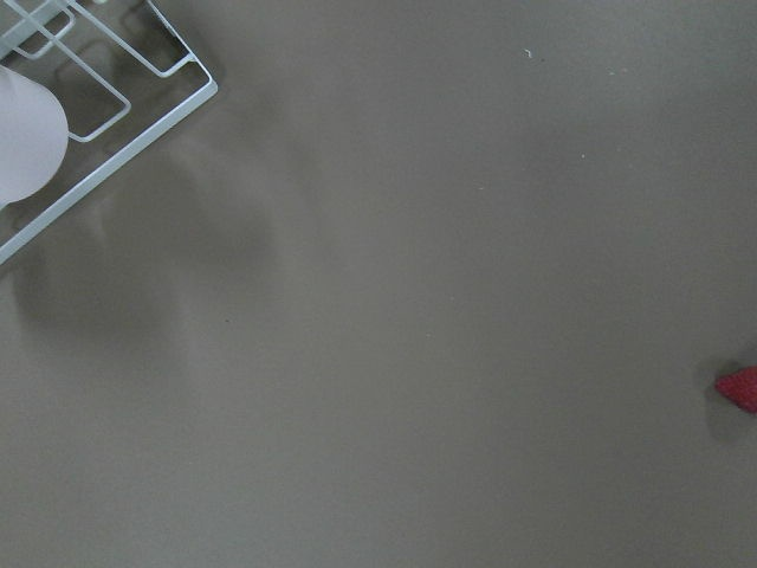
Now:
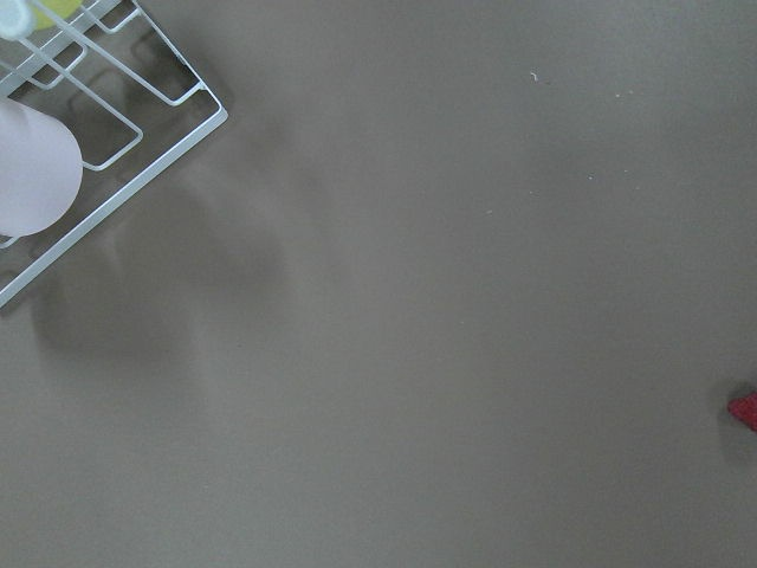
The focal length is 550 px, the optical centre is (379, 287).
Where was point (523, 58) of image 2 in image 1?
[517, 35]
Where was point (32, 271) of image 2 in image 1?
[15, 244]
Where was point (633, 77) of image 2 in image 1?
[627, 55]
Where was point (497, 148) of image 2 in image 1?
[490, 125]
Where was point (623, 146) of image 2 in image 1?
[617, 124]
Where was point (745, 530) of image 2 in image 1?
[733, 508]
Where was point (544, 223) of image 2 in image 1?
[537, 200]
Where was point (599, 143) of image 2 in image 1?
[592, 121]
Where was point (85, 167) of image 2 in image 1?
[71, 138]
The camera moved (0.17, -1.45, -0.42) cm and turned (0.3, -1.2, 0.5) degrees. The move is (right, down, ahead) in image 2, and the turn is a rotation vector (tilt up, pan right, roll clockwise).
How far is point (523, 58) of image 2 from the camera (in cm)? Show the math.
Same point in image 1: (517, 35)
Lens distortion: small
Corrected for the turn = (517, 35) rotated by (-0.3, 1.2, -0.5) degrees = (527, 36)
Parallax in y = 36 - 58 = -22 px
Pixels from centre = 36 - 287 = -251 px
Depth = (focal length · move down - pixels from centre · move ahead) / parallax = (550 · (-1.45) - (-251) · (-0.42)) / (-22) = (-797.5 - 105.42) / (-22) = -902.92 / (-22) = 41.0 cm
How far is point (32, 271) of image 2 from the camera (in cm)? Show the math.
Same point in image 1: (15, 244)
Lens distortion: small
Corrected for the turn = (15, 244) rotated by (-0.3, 1.2, -0.5) degrees = (31, 251)
Parallax in y = 251 - 271 = -20 px
Pixels from centre = 251 - 287 = -36 px
Depth = (focal length · move down - pixels from centre · move ahead) / parallax = (550 · (-1.45) - (-36) · (-0.42)) / (-20) = (-797.5 - 15.12) / (-20) = -812.62 / (-20) = 40.6 cm
